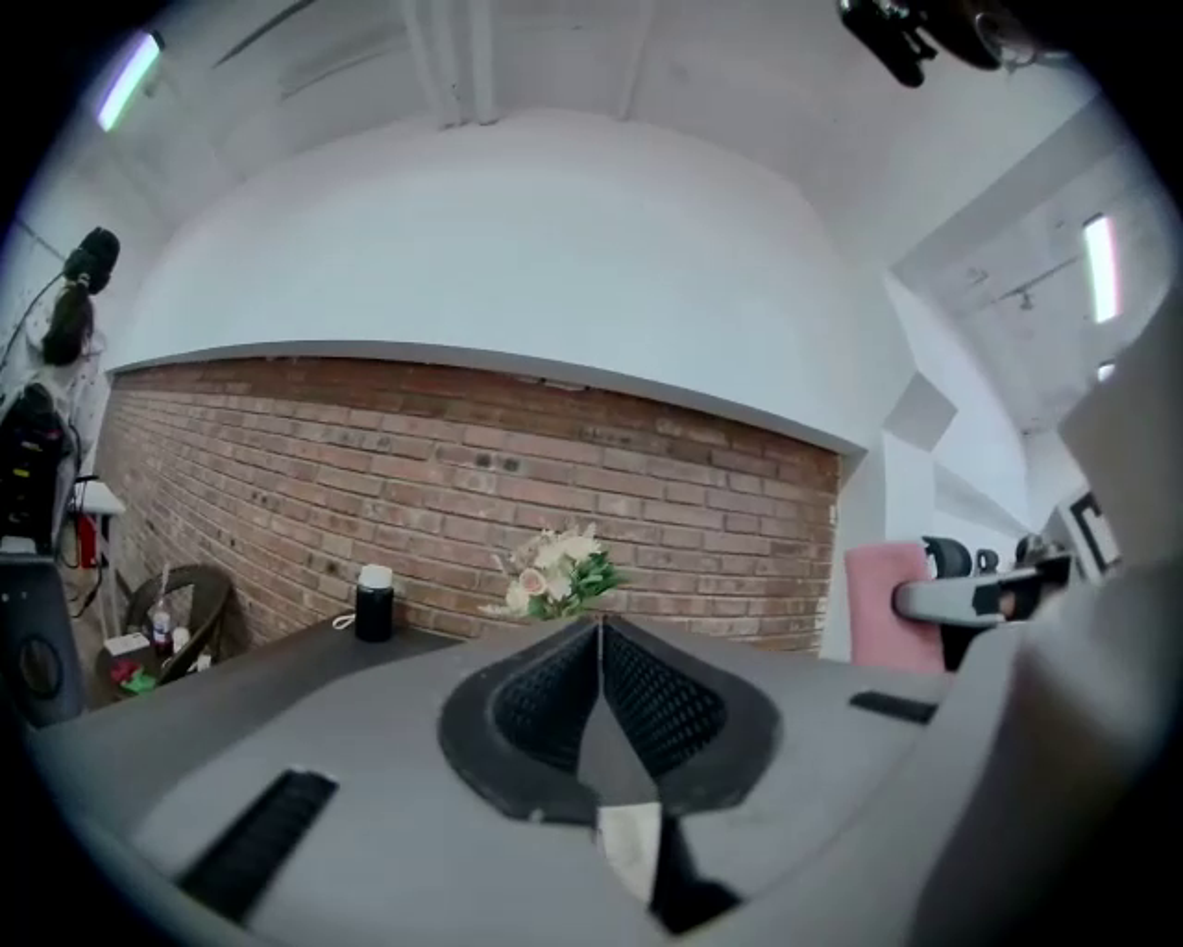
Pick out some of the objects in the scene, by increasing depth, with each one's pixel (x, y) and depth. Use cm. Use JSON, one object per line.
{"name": "flower bouquet", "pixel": [555, 574], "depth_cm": 43.6}
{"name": "black jar with white lid", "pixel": [374, 592], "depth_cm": 46.8}

